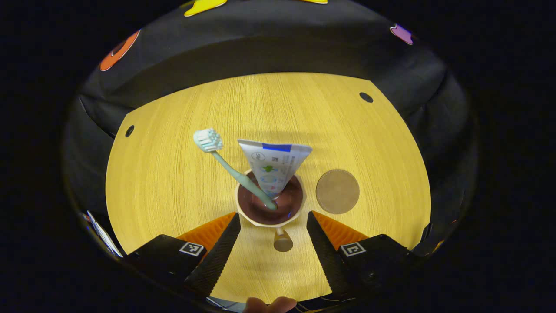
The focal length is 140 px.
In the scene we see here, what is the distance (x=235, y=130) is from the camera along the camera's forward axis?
0.993 ft

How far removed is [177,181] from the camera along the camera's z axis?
0.239m

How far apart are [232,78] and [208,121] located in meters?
0.222

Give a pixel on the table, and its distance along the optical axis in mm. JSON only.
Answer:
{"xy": [182, 174], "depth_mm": 247}

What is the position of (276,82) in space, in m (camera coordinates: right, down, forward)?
(0.001, -0.282, 0.382)

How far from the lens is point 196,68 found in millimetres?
273

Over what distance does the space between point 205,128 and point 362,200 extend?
40.3 cm

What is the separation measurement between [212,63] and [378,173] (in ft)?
1.825

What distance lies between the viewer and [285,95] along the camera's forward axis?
35.4 cm

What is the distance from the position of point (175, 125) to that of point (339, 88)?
0.546 meters

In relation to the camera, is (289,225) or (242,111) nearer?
(289,225)

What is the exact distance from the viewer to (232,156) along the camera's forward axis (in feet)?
0.893

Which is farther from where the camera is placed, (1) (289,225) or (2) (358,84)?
(2) (358,84)

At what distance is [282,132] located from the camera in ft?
0.981

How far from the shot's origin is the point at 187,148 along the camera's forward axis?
27.5cm

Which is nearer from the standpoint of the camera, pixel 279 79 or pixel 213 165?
pixel 213 165

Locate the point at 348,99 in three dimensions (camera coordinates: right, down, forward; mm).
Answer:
(234, -223, 368)

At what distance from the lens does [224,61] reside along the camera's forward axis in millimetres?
283
